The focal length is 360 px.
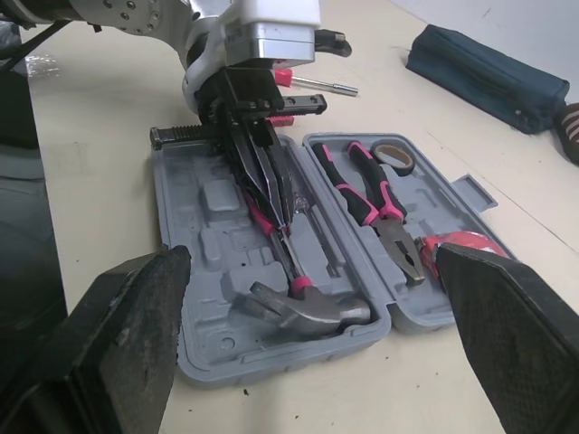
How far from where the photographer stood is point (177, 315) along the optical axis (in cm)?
8.8

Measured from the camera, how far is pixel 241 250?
22.0 centimetres

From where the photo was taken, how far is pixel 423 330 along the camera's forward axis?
0.675 ft

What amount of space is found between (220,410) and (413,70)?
1.852 ft

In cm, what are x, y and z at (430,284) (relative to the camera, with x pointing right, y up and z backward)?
(9.0, -4.4, -23.0)

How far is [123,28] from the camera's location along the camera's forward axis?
0.278m

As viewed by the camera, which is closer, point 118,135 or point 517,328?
point 517,328

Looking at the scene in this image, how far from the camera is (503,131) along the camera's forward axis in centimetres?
47.9

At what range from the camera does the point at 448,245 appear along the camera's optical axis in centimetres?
10.0

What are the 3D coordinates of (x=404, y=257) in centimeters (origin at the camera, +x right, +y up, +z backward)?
(7.6, -2.7, -23.8)

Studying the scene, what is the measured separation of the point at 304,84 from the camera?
1.386 feet

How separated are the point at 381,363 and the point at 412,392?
0.071 ft

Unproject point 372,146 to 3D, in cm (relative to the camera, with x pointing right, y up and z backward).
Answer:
(7.6, 6.6, -33.6)

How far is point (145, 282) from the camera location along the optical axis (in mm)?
69

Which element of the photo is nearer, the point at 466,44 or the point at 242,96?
the point at 242,96

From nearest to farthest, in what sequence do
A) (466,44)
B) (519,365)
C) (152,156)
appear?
1. (519,365)
2. (152,156)
3. (466,44)

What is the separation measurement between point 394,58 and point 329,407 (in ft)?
1.861

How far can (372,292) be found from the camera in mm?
209

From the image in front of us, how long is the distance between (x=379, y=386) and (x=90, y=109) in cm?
30.6

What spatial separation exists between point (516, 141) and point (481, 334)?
1.583 feet

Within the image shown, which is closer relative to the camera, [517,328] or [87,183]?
[517,328]

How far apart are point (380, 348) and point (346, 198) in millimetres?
112

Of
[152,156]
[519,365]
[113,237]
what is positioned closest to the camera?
[519,365]
